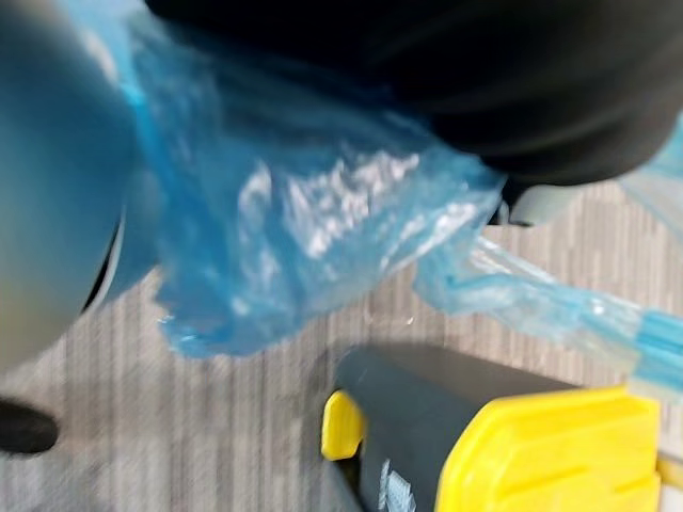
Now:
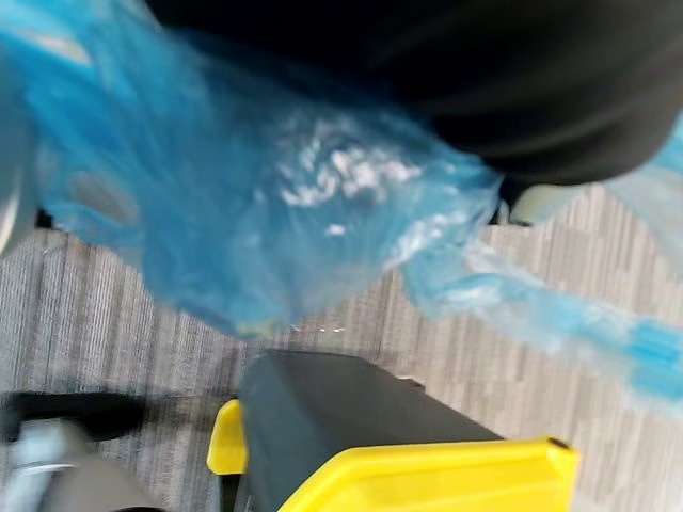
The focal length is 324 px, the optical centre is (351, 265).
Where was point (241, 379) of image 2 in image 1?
[337, 373]
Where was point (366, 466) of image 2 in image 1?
[509, 412]
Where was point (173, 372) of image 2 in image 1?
[283, 373]
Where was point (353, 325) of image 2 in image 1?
[419, 317]
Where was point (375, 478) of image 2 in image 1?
[517, 420]
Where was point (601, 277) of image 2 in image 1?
[632, 244]
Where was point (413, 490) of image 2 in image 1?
[546, 426]
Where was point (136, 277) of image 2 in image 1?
hidden
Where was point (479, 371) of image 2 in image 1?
[532, 345]
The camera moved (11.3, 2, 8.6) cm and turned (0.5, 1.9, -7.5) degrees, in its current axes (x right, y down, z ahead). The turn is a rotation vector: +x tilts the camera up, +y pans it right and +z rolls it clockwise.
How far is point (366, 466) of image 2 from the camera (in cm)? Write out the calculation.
Same point in image 1: (509, 412)
Lens distortion: small
With the camera's turn undone = (509, 412) rotated by (-0.5, -1.9, 7.5) degrees = (476, 432)
Shift in x = 476 - 366 = 110 px
Pixels from centre = 476 - 351 = 125 px
Depth = (focal length × move right - pixels from centre × move ahead) / shift = (324 × 11.3 - 125 × 8.6) / 110 = (3661.2 - 1075) / 110 = 2586.2 / 110 = 23.5 cm
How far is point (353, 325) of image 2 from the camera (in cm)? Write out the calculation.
Same point in image 1: (419, 317)
Lens distortion: small
With the camera's turn undone = (419, 317) rotated by (-0.5, -1.9, 7.5) degrees = (400, 327)
Shift in x = 400 - 353 = 47 px
Pixels from centre = 400 - 351 = 49 px
Depth = (focal length × move right - pixels from centre × move ahead) / shift = (324 × 11.3 - 49 × 8.6) / 47 = (3661.2 - 421.4) / 47 = 3239.8 / 47 = 68.9 cm
